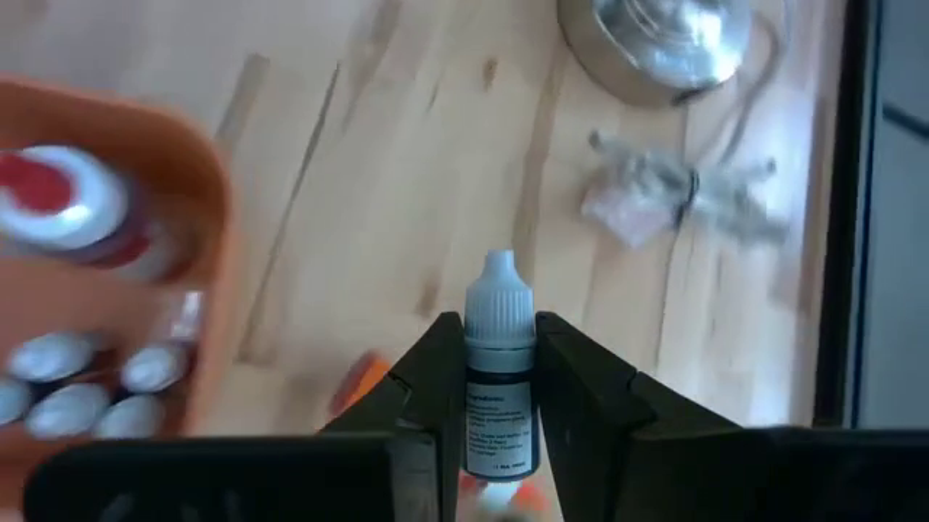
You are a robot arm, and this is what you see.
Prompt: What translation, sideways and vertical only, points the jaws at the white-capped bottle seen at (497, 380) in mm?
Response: left: 4 mm, down: 0 mm

